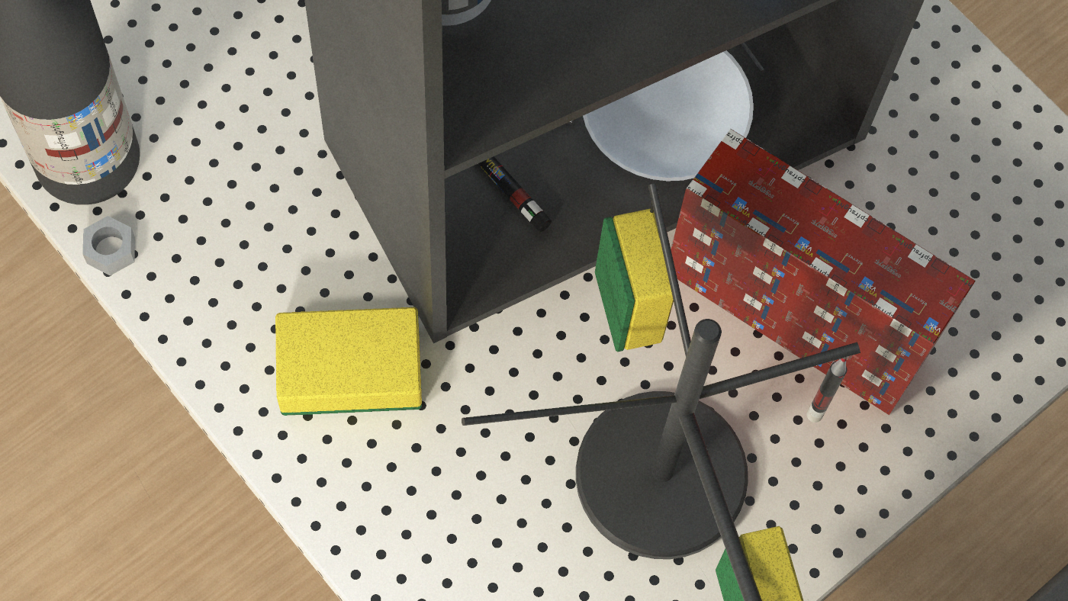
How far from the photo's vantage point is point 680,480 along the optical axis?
1.564m

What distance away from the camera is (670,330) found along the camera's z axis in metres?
1.625

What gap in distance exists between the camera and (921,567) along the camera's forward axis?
2198 mm

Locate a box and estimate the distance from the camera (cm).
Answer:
(812,269), 147.4 cm

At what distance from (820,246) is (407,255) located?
1.035 feet

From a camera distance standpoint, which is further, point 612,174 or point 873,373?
point 612,174

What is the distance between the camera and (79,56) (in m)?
1.450

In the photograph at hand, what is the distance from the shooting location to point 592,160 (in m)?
1.666

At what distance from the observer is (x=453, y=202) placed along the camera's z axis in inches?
64.87

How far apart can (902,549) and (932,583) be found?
0.049 metres

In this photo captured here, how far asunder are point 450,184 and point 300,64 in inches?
6.88

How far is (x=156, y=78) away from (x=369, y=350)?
323 mm

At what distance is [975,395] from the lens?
1614 mm

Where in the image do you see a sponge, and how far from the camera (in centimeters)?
(633, 280), 135.5 centimeters

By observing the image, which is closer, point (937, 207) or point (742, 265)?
point (742, 265)

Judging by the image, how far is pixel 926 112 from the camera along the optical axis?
1.708 metres

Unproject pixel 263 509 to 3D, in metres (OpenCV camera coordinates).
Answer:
(-0.297, 0.229, 2.196)

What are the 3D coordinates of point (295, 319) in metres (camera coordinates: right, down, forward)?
(-0.188, 0.015, 1.574)
